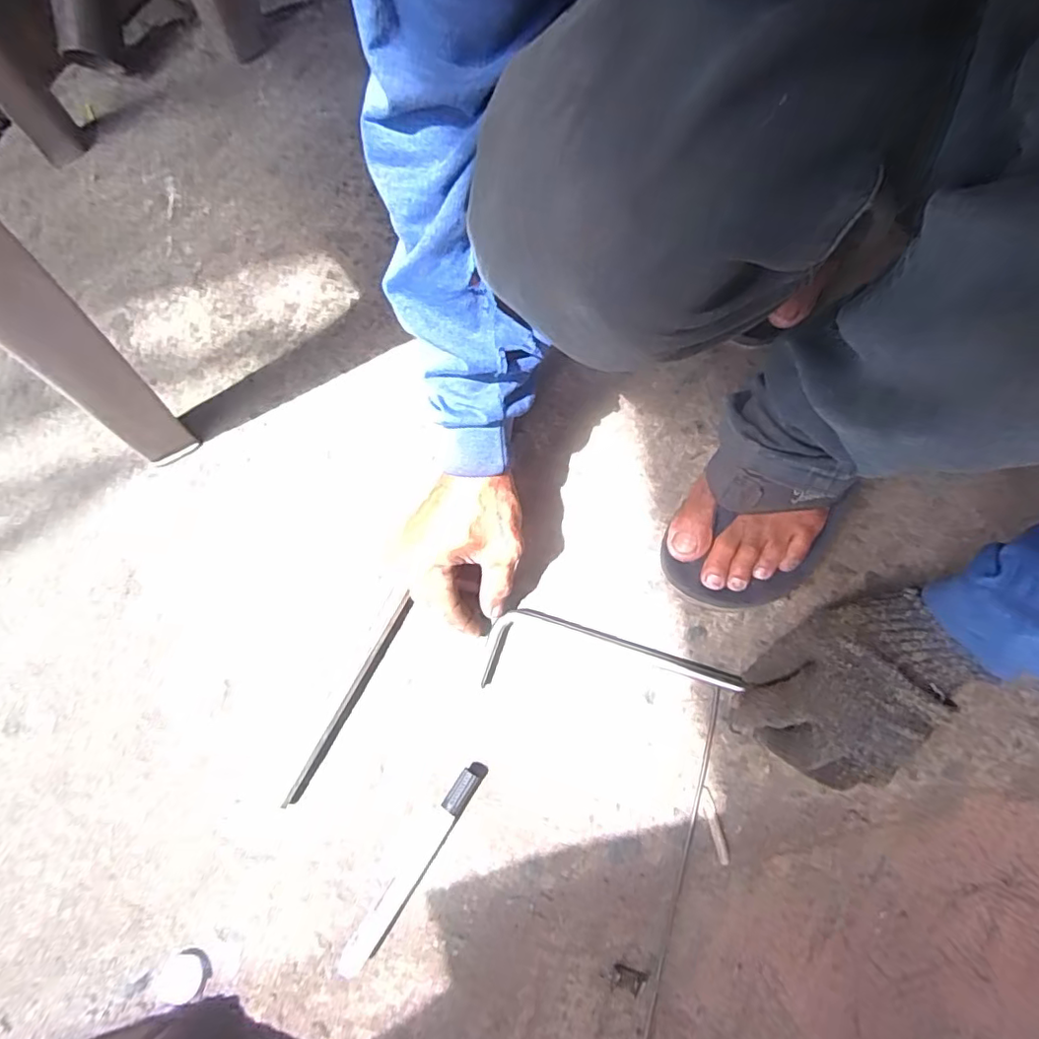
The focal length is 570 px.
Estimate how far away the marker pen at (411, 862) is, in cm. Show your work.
Opposite edges: (480, 763), (343, 977)
Physical size across the view ≈ 17.3 cm
Size in pixels = √((480 - 343)² + (977 - 763)²) = 254 px
Depth = focal length × physical size / size in pixels = 570 × 17.3 / 254 = 38.8 cm
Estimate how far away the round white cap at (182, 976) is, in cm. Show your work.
Opposite edges: (155, 978), (211, 978)
Physical size across the view ≈ 3.7 cm
Size in pixels = 211 - 155 = 56 px
Depth = focal length × physical size / size in pixels = 570 × 3.7 / 56 = 37.7 cm
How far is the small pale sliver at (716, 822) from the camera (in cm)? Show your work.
Opposite edges: (703, 787), (727, 866)
Physical size across the view ≈ 5.7 cm
Size in pixels = √((727 - 703)² + (866 - 787)²) = 83 px
Depth = focal length × physical size / size in pixels = 570 × 5.7 / 83 = 39.1 cm
